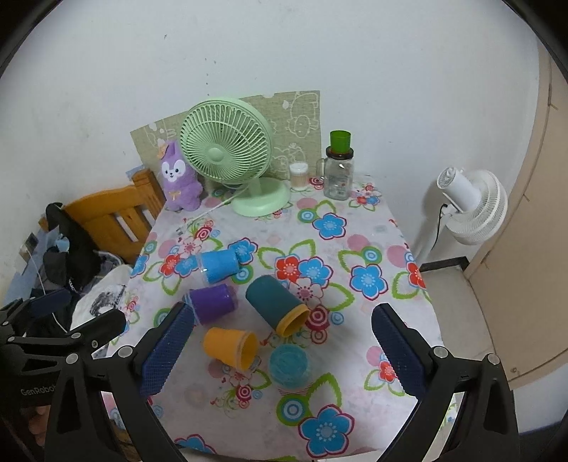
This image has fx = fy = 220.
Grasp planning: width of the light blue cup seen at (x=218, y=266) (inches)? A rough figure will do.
3in
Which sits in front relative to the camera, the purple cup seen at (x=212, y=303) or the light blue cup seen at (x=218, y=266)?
The purple cup
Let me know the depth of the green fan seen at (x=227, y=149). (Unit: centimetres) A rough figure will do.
39cm
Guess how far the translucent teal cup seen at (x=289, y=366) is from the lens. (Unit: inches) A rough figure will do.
10in
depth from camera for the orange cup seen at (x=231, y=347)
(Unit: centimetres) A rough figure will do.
29cm
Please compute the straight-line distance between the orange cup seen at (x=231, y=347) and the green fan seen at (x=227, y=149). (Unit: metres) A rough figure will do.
0.35m
